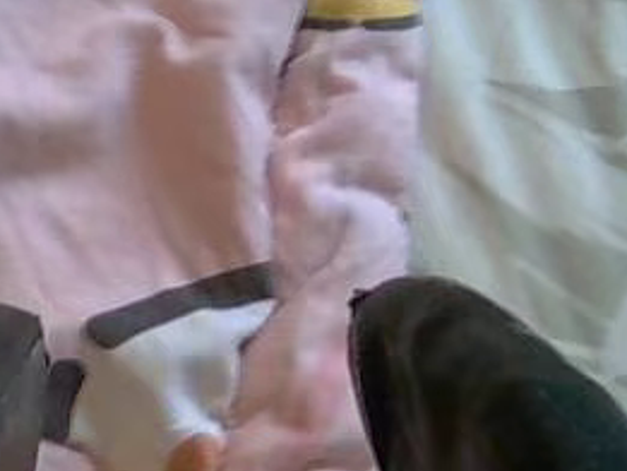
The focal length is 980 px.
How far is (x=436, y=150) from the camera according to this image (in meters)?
0.307

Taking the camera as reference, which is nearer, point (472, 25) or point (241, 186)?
point (241, 186)

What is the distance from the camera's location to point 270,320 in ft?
0.852

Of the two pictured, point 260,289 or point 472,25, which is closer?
point 260,289

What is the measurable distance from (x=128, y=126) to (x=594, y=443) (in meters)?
0.212

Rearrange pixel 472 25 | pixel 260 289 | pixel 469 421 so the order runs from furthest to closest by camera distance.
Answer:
pixel 472 25 → pixel 260 289 → pixel 469 421

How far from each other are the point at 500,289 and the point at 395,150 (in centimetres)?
5.2

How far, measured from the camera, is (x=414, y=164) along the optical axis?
301 millimetres

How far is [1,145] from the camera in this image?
0.244 m

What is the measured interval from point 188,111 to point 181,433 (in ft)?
0.288

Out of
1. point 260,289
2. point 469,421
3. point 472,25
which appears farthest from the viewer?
point 472,25

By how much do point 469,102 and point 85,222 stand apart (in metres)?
0.133

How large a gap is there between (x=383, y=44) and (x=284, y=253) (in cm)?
7.5

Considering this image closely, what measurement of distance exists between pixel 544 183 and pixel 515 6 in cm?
6.5

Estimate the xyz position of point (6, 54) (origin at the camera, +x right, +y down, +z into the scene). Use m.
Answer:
(-0.082, -0.048, 0.249)

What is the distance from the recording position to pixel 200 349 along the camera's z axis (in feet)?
0.819

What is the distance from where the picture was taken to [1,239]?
242 mm

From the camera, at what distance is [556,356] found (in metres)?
0.079

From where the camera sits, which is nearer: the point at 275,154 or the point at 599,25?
the point at 275,154

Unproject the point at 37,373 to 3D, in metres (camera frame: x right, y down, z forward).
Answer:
(-0.027, 0.014, 0.092)

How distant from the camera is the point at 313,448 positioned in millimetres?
253

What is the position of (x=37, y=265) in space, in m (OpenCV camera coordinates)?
(-0.072, 0.008, 0.244)

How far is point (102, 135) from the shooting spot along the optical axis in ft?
0.849
